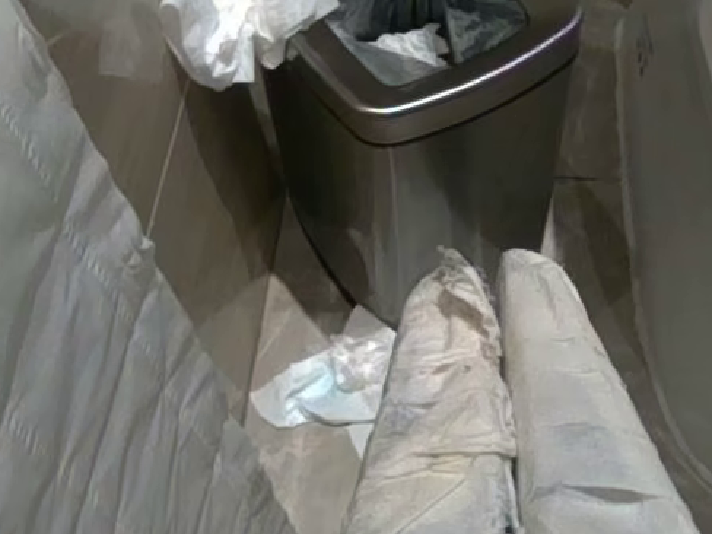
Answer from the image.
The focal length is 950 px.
which one is more distant the spot at pixel column 181, row 388 or the spot at pixel column 270, row 293
The spot at pixel column 270, row 293
distance camera the spot at pixel column 600, row 143
A rough figure will do.
About 950mm
how far away is the spot at pixel column 600, row 143 from the spot at pixel column 301, row 165
A rough figure will do.
About 369mm
How far into the scene is the spot at pixel column 353, row 113, counting from the camera? A rough figure will do.
About 594mm
Say which is nearer to the lens: the spot at pixel column 301, row 165 or the spot at pixel column 110, row 151.
The spot at pixel column 110, row 151
Depth of the spot at pixel column 345, row 366 from the viewer? A rough figure will do.
About 819mm
